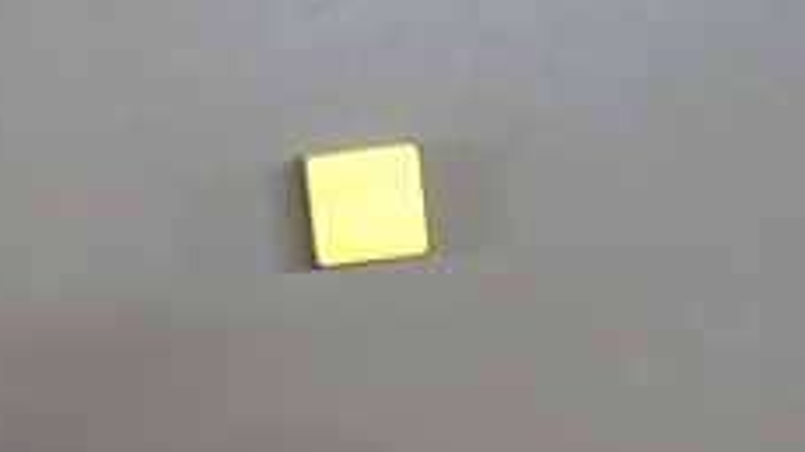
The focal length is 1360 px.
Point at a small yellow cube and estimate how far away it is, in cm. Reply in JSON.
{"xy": [369, 190], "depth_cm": 63.0}
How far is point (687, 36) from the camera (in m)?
0.644
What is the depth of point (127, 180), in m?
0.659
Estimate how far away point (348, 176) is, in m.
0.630
